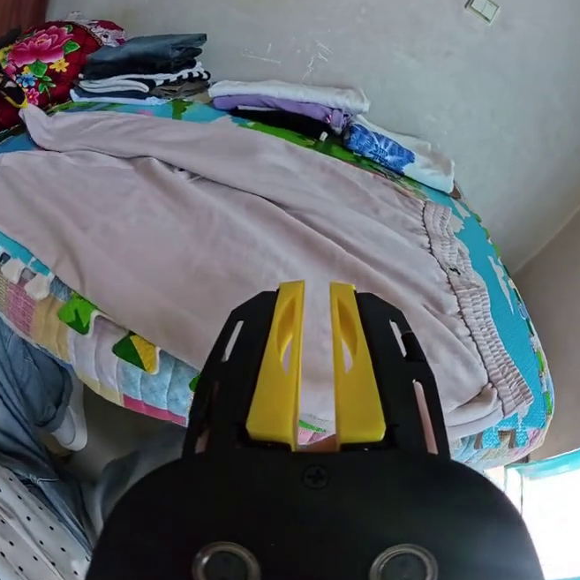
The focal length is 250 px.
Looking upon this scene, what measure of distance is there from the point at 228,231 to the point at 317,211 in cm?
17.4

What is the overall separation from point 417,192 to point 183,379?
0.86m

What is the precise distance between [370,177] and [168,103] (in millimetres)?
812

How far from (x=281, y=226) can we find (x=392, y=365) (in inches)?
14.11

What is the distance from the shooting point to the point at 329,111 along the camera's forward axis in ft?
2.41

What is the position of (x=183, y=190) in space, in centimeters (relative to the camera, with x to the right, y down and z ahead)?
(-19.6, -17.8, 41.1)

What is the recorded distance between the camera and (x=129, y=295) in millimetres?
280

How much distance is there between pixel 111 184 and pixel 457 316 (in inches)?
27.67

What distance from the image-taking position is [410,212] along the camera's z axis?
581 mm

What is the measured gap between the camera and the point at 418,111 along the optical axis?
0.94 m

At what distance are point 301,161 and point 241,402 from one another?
65.5 centimetres

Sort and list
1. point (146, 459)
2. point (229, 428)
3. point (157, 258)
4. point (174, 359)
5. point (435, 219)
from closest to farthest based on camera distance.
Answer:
point (229, 428), point (174, 359), point (157, 258), point (146, 459), point (435, 219)

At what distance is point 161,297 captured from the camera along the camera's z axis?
11.43 inches

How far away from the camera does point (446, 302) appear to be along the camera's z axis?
40.6cm

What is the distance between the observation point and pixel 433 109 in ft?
3.00

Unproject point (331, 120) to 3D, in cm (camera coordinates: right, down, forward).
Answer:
(13.3, -59.4, 74.7)

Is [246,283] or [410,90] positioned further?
[410,90]

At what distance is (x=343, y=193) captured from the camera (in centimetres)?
55.8

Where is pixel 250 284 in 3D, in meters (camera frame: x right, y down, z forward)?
(-0.053, -0.007, 0.330)

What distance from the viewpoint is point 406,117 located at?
98.5cm

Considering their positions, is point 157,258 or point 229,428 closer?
point 229,428

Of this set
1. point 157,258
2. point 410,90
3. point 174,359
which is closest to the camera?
point 174,359

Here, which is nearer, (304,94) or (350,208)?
(350,208)
